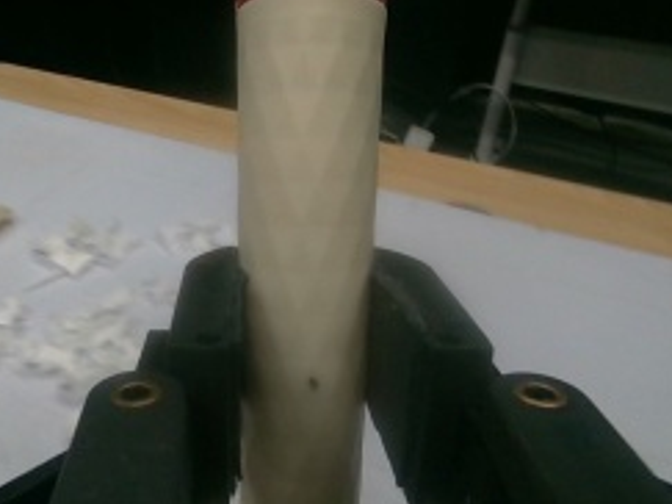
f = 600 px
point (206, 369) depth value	7.4 cm
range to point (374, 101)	9.4 cm
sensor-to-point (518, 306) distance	34.4 cm
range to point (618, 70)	155.6 cm
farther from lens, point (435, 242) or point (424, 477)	point (435, 242)
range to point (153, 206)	40.0 cm
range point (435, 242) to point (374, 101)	29.6 cm
